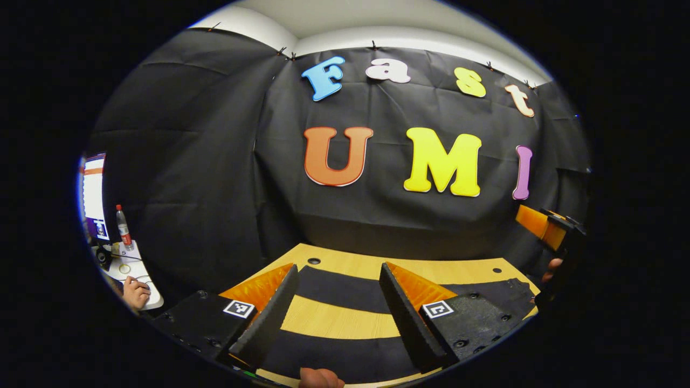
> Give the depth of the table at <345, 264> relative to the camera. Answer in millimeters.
672 mm
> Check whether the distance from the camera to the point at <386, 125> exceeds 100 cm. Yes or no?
No
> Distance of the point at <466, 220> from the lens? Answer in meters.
0.614 m
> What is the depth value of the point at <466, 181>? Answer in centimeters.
59.1 cm
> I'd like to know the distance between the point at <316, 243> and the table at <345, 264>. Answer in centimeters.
20.9 cm
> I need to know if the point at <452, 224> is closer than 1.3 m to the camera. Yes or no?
Yes
